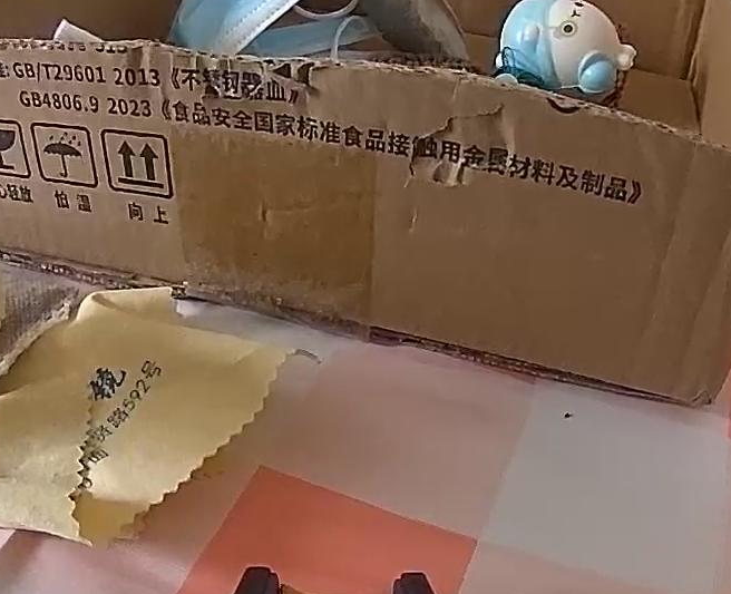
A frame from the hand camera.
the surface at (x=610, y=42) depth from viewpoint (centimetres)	31
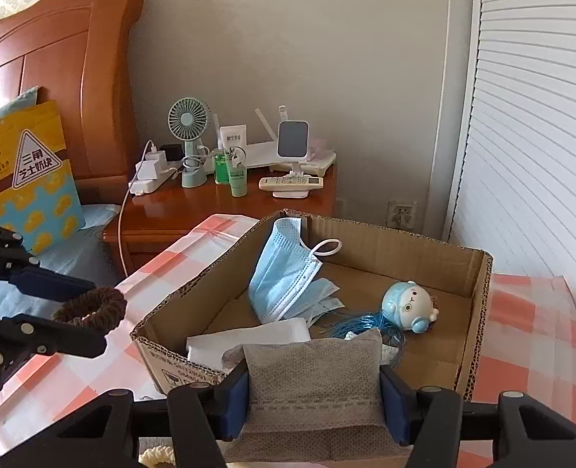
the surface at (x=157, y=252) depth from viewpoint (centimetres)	73
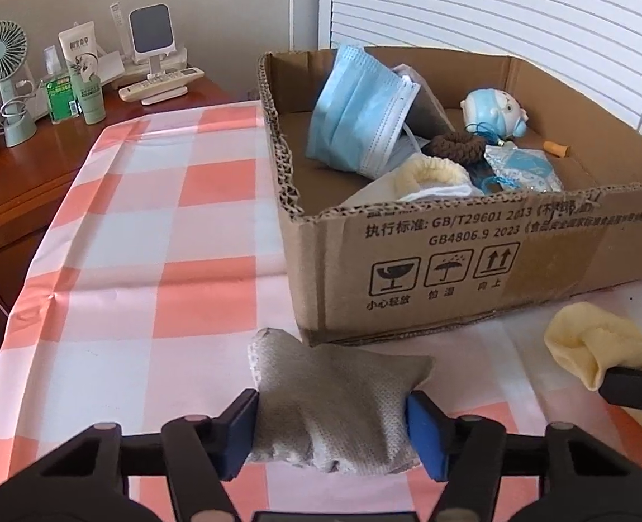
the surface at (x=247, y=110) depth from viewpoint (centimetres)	39
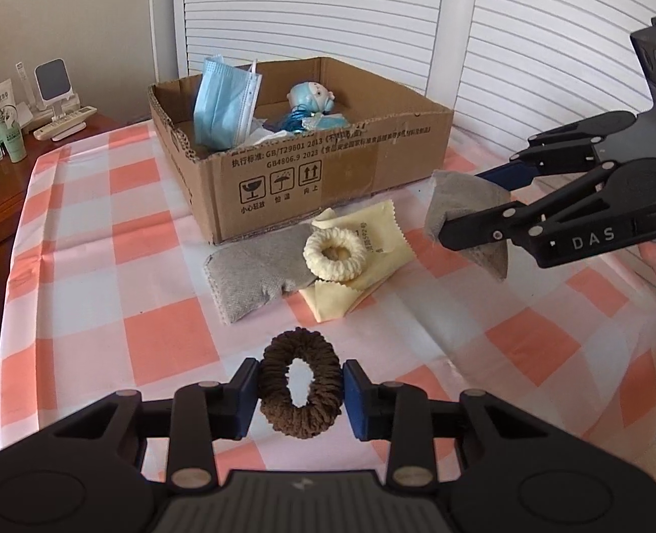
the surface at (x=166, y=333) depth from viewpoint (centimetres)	23
